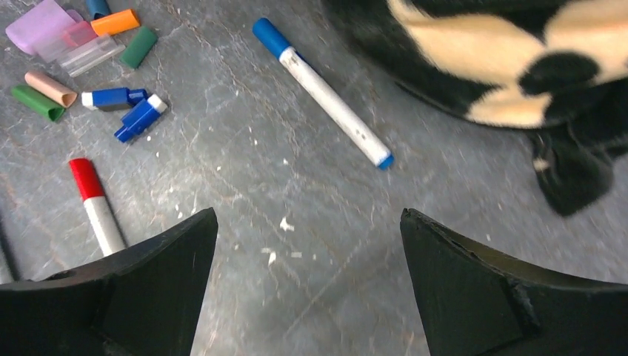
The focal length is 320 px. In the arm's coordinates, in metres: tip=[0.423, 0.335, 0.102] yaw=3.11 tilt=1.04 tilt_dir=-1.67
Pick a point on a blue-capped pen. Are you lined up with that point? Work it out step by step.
Blue-capped pen: pixel (326, 96)
Spot straight below the gripper: (297, 218)
Gap right in the picture ≈ 0.020 m
Gap up in the picture ≈ 0.088 m
Picture right, in the arm's axes = (cos(yaw), sin(yaw)) = (cos(3.11), sin(3.11)) = (-1.000, 0.032)
Picture up, in the arm's axes = (-sin(yaw), cos(yaw)) = (-0.032, -1.000)
Move = gap right * picture right + gap up * picture up = 0.020 * (-1.000, 0.032) + 0.088 * (-0.032, -1.000) = (-0.023, -0.087) m
New position = tip + move = (0.423, 0.335) + (-0.023, -0.087) = (0.400, 0.248) m
Length of the move = sqrt((-0.023)^2 + (-0.087)^2) = 0.090 m
Lined up (within 0.02 m)? 0.090 >= 0.02, so no
